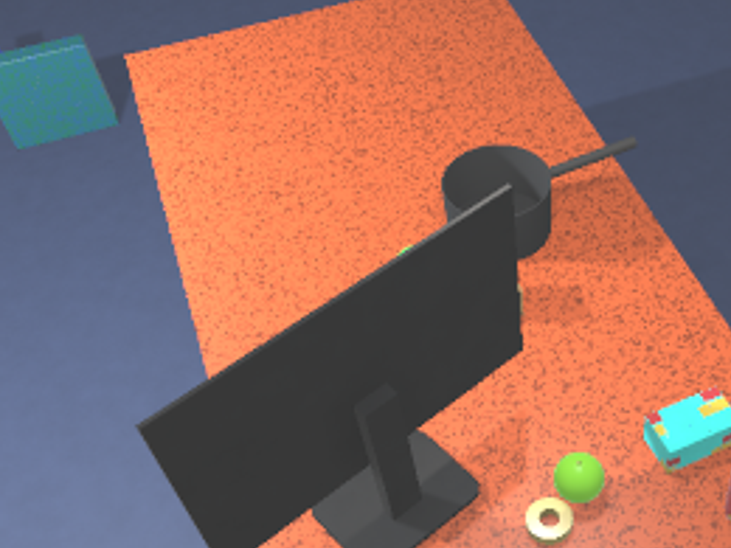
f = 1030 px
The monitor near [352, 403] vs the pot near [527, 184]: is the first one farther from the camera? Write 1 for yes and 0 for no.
0
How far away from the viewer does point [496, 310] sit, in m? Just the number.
1.45
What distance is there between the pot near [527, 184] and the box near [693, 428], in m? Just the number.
0.65
